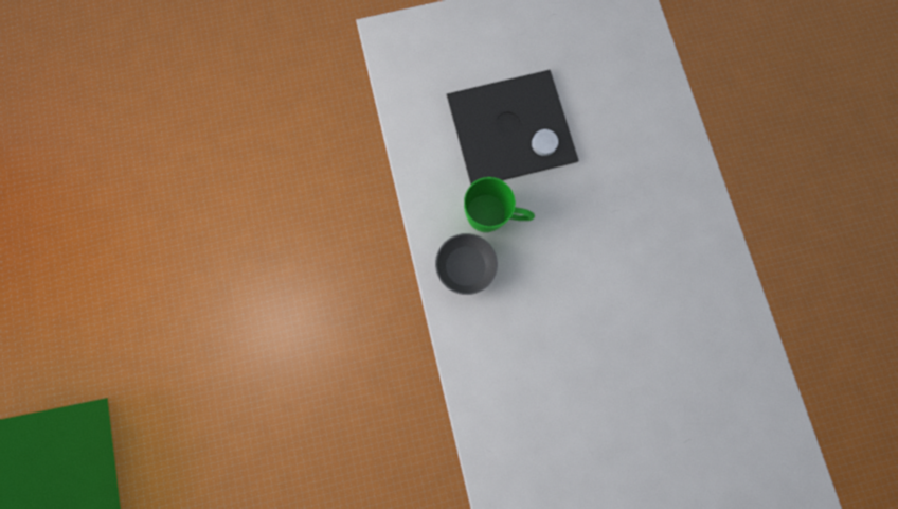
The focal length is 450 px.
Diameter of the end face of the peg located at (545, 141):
4 cm
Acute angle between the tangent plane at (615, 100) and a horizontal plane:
0 degrees
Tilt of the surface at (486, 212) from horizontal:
0 degrees
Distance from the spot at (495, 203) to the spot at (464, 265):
12 cm
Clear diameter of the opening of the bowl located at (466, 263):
9 cm
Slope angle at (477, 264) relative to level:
0 degrees
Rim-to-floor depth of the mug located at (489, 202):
7 cm
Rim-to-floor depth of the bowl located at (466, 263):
3 cm
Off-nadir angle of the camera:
9 degrees
